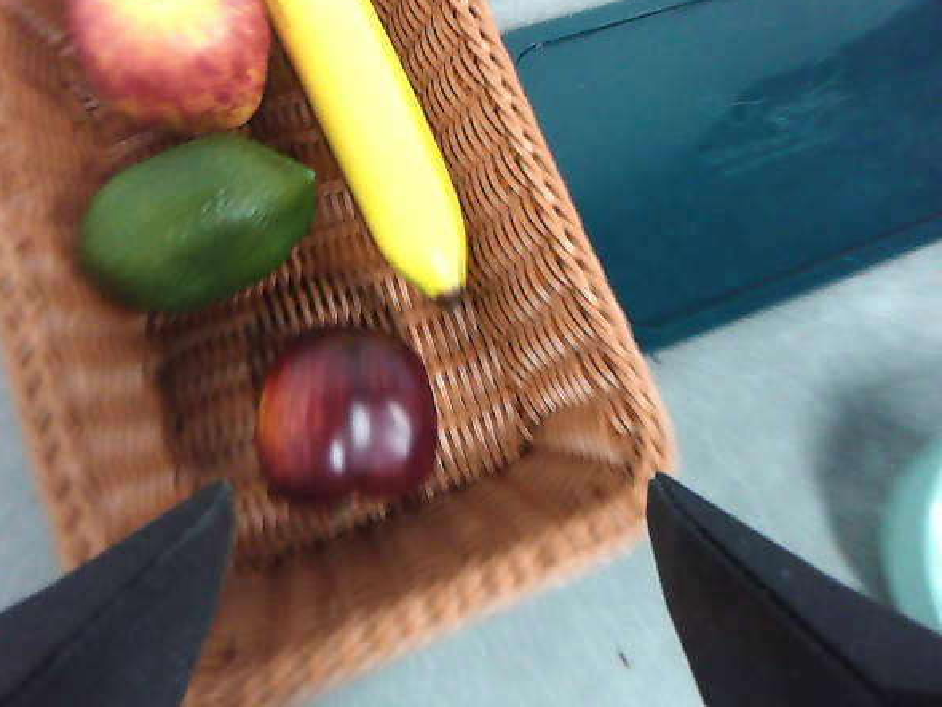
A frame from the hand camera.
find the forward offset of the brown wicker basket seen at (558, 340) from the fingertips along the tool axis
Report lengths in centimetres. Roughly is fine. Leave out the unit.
15

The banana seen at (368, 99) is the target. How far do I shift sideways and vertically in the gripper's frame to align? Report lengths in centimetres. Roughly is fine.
left 3, then up 5

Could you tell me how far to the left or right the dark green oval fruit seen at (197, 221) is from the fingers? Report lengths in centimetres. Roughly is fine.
left 8

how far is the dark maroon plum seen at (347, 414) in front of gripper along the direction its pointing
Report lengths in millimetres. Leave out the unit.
107

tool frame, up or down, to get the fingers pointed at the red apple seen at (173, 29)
up

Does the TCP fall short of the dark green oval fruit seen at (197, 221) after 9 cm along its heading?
yep

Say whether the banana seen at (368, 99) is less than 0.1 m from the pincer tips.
nope

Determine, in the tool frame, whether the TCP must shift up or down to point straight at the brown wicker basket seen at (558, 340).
down

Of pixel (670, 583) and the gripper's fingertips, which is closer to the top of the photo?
the gripper's fingertips

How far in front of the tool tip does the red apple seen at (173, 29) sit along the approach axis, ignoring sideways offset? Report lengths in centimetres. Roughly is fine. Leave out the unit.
16

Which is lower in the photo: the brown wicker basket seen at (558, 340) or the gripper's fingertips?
the gripper's fingertips

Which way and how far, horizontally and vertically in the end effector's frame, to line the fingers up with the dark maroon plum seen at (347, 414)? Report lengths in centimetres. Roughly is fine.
left 3, then down 4

